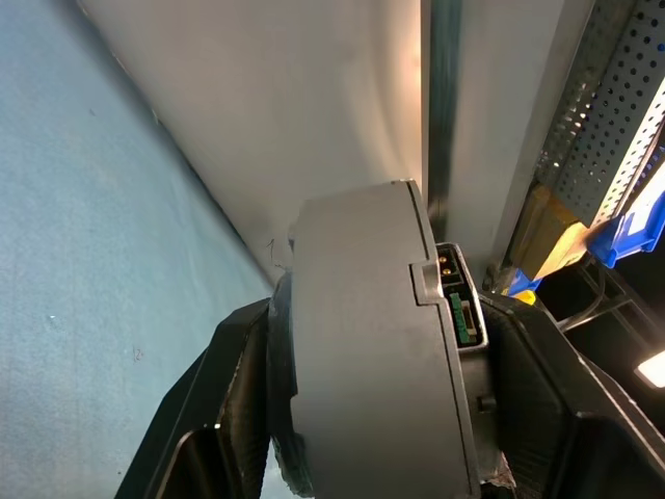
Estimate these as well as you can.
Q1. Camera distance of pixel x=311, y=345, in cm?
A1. 7.3

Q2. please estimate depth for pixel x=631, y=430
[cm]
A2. 6.1

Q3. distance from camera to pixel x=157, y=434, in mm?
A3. 64

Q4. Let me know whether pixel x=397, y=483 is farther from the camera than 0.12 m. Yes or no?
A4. no

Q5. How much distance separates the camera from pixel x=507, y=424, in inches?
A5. 3.0

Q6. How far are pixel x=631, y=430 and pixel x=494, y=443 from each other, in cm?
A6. 2.4

